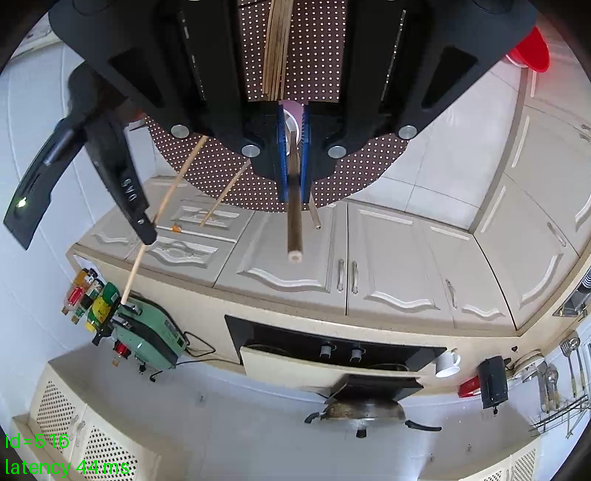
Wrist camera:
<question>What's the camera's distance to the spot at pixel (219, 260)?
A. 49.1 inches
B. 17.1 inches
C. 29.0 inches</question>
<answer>C</answer>
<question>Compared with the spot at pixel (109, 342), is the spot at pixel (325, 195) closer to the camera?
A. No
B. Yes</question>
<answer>B</answer>
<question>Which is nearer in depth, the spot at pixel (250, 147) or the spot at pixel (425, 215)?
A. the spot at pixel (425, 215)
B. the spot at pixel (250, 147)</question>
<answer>B</answer>
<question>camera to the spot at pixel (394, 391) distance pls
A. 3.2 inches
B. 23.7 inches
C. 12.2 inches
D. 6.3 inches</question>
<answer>B</answer>
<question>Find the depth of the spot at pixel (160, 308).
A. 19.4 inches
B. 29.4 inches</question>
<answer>B</answer>
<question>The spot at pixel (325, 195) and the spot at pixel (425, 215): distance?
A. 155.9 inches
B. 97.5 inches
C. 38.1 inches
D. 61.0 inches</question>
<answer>C</answer>
